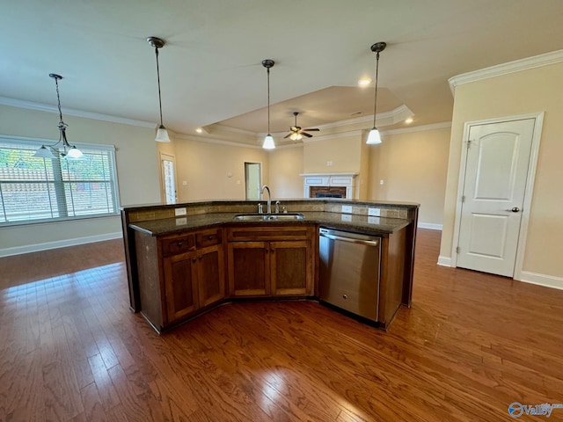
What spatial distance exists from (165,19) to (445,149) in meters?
5.94

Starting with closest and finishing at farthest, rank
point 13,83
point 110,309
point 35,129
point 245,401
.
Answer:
point 245,401, point 110,309, point 13,83, point 35,129

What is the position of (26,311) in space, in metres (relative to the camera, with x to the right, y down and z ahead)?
(-2.56, 1.01, 2.27)

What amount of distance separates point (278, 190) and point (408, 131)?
4.63 metres

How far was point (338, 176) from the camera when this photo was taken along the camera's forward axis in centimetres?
643

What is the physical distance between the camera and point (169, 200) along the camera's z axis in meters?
6.32

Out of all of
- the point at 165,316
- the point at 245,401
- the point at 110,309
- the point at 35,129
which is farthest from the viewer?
the point at 35,129

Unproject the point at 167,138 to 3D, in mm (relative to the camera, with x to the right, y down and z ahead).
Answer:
(-1332, -849, 2648)

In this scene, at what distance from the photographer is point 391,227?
1896 millimetres

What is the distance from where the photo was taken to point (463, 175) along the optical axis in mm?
3199

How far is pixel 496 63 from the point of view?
2.71m

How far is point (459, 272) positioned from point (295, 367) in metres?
2.88

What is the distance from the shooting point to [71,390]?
140 centimetres

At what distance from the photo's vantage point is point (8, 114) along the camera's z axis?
148 inches

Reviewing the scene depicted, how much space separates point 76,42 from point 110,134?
303 centimetres

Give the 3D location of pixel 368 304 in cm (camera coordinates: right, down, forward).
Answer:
(77, 83, 200)

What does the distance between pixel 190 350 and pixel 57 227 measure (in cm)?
449

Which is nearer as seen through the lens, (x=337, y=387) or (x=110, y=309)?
(x=337, y=387)

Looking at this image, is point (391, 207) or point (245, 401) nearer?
point (245, 401)

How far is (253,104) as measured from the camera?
4098mm

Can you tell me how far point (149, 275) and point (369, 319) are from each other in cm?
196

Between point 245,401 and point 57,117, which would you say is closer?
point 245,401

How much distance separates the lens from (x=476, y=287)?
2746 mm
